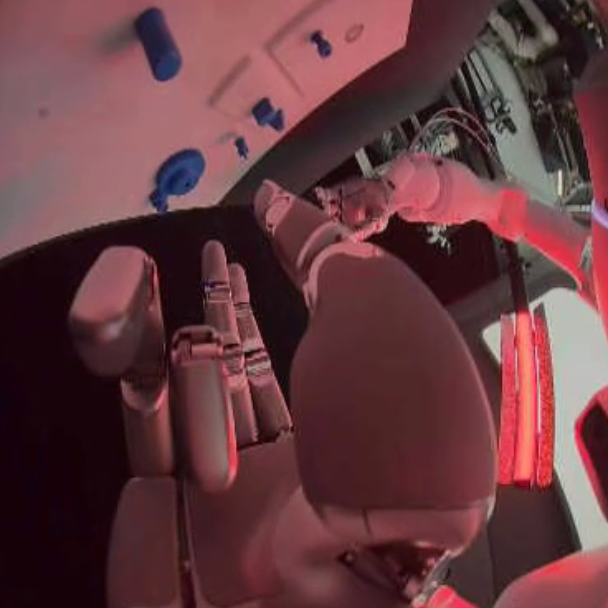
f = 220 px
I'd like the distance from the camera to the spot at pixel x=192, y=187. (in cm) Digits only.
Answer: 23.5
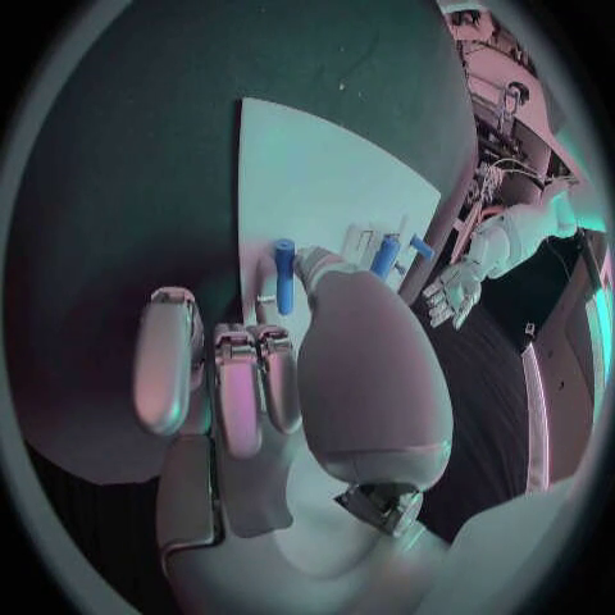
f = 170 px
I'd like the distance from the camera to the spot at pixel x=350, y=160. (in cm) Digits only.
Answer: 11.9
